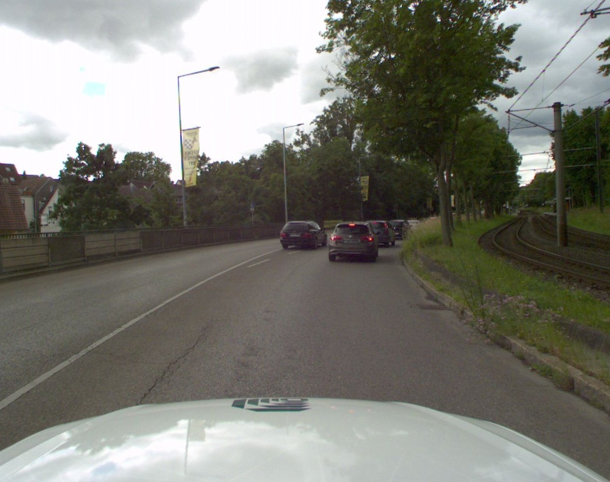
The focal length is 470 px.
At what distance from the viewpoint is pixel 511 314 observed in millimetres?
6621

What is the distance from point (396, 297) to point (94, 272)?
9.11 m

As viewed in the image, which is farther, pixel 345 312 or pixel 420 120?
pixel 420 120

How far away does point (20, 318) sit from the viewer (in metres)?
7.08

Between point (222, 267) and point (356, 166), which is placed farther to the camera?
point (356, 166)

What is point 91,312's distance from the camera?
25.3 ft

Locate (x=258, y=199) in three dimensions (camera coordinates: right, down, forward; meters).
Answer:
(-5.93, -5.07, 56.60)

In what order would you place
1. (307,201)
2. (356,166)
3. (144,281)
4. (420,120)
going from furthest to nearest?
(356,166), (307,201), (420,120), (144,281)

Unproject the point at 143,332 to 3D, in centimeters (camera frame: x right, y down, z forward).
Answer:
(-227, 125, 638)

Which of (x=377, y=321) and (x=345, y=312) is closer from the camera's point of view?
(x=377, y=321)

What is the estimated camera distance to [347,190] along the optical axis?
6723cm

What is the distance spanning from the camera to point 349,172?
66.7 meters

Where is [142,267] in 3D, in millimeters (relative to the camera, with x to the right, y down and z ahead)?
(-5448, 873, 15100)

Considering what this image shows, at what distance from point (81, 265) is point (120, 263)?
69.6 inches

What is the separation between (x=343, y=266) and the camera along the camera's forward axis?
15.9 meters

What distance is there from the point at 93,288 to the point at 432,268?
28.6 feet

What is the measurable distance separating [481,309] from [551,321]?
970 millimetres

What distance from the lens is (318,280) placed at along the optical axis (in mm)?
12294

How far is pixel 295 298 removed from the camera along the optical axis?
373 inches

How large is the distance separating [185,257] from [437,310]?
1294 centimetres

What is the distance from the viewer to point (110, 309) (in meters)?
7.97

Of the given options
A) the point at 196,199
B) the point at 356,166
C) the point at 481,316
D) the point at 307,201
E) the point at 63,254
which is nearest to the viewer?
the point at 481,316

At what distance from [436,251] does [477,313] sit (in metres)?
9.58
